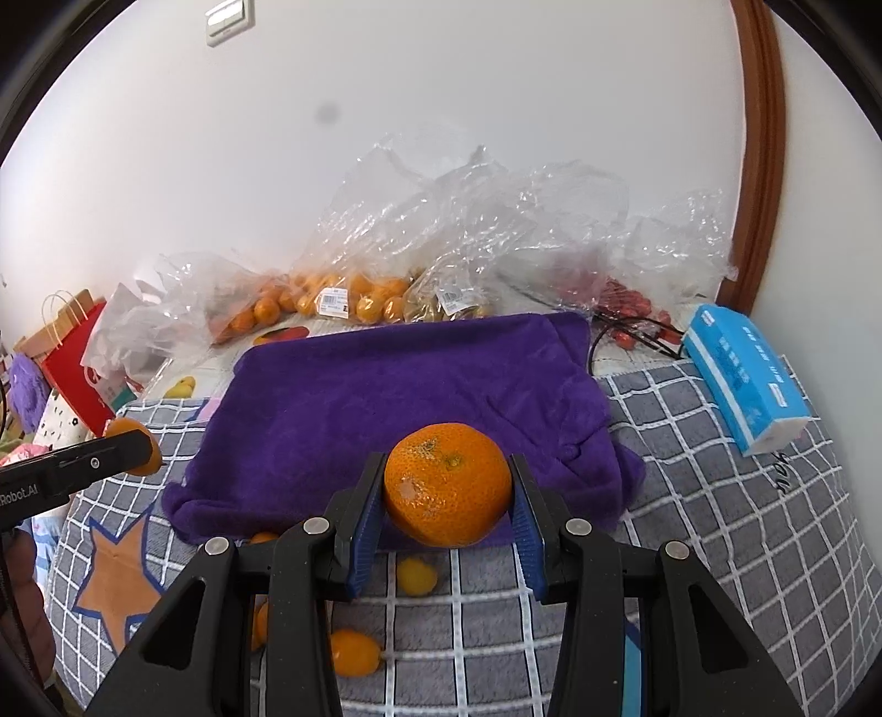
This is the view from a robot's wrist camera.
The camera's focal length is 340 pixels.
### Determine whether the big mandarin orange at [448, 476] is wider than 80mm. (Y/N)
N

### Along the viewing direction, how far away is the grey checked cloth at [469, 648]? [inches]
6.0in

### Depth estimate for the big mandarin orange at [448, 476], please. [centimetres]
9.3cm

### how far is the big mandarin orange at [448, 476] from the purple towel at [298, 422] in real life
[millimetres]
246mm

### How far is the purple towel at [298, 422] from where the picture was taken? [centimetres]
29.5cm

